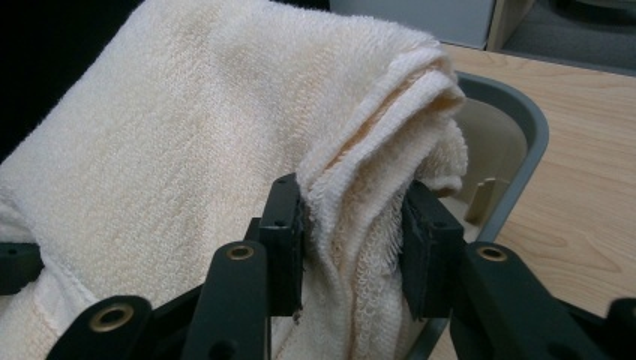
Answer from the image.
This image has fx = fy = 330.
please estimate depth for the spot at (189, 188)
The spot at (189, 188) sits about 11.5 cm away.
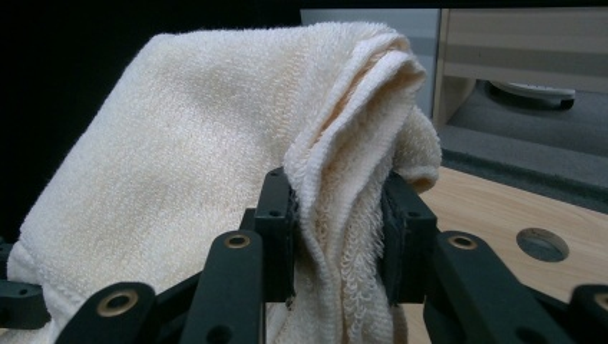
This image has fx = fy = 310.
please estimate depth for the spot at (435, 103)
The spot at (435, 103) sits about 143.3 cm away.
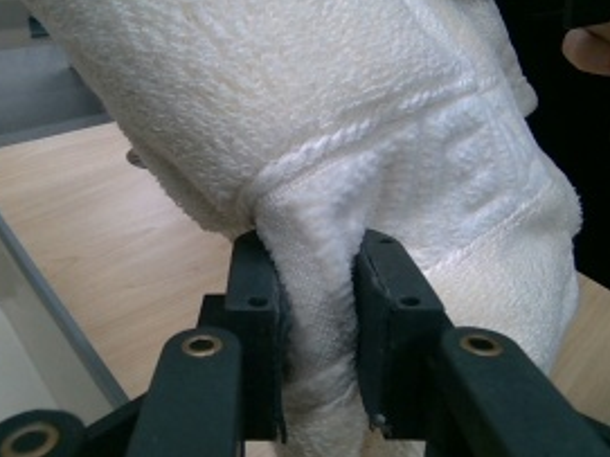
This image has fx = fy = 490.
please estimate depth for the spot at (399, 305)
The spot at (399, 305) sits about 7.6 cm away.
